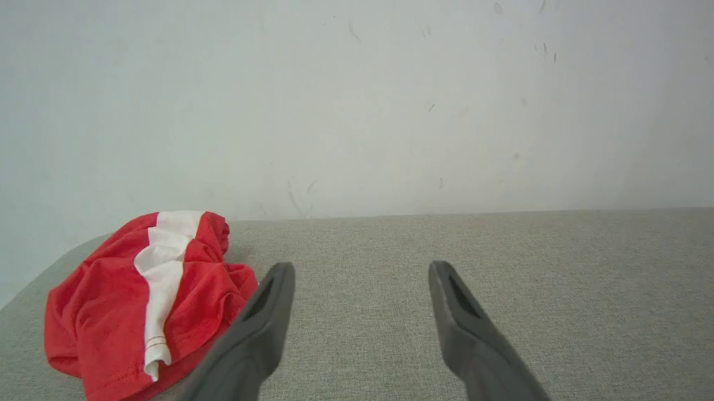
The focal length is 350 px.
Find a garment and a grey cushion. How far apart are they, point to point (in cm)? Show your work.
Garment: at (153, 296), depth ~ 25.8 cm
Grey cushion: at (655, 306), depth ~ 30.4 cm
Gap across the image ~ 41.7 cm
Depth gap = 30.4 - 25.8 = 4.6 cm
Total distance = sqrt(gap across the image**2 + depth gap**2) = sqrt(41.7**2 + 4.6**2) = 42.0 cm
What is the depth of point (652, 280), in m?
0.338
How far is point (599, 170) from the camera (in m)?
0.615
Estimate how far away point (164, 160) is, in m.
0.577
